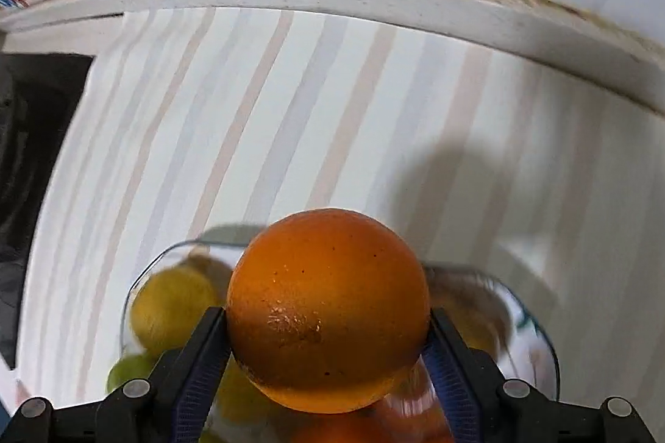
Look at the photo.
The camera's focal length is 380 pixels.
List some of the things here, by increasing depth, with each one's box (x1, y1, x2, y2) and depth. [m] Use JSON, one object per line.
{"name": "yellow lemon", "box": [215, 361, 276, 424], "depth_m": 0.160}
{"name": "yellow lemon", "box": [130, 265, 219, 356], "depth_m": 0.180}

